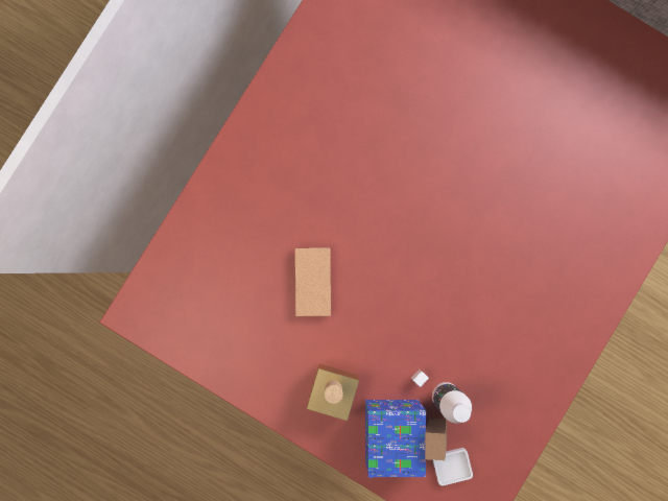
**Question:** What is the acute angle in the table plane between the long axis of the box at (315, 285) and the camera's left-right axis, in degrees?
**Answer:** 89

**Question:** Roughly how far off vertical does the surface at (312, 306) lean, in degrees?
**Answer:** 90

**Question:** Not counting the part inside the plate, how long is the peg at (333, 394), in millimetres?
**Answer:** 45

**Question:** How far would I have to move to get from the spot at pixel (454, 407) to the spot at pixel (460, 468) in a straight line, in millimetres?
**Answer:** 200

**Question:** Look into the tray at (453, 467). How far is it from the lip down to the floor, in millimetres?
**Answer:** 8

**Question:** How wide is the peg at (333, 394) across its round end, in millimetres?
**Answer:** 33

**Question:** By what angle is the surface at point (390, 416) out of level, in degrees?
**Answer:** 0

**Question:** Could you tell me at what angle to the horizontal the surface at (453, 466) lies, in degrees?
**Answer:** 0

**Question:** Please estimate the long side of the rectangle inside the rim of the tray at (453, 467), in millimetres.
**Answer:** 60

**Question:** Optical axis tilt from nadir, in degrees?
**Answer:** 2

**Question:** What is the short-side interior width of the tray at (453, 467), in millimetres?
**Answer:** 50

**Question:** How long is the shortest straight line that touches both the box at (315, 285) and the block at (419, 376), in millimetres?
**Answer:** 197

